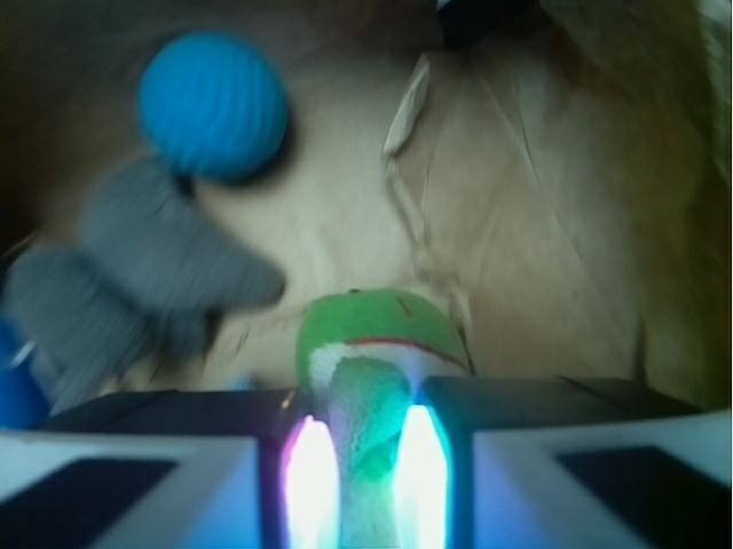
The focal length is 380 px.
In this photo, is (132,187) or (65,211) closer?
(132,187)

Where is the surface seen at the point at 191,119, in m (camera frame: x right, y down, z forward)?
(-0.039, -0.040, 0.093)

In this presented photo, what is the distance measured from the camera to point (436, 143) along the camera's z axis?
0.405 feet

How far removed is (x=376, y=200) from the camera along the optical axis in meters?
0.126

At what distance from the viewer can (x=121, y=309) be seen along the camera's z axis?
89 mm

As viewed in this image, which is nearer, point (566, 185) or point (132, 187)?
point (132, 187)

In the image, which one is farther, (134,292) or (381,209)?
(381,209)

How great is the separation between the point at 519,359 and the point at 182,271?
0.104 metres

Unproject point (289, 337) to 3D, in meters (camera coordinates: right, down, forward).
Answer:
(-0.019, 0.019, 0.122)

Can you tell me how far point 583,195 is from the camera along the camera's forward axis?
0.124m

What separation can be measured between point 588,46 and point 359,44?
7.2cm

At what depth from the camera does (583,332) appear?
12.4 cm

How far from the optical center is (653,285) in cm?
11.8

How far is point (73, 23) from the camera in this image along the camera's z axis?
0.311 feet

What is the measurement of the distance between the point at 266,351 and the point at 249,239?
0.122 feet

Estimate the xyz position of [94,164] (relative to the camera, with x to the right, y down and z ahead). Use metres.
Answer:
(-0.086, -0.039, 0.123)

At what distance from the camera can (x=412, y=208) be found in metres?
0.116

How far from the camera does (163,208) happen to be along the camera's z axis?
9.5 centimetres

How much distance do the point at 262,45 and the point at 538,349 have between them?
13.6 cm

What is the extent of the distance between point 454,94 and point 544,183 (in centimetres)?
4.4

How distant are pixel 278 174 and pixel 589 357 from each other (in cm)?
12.1
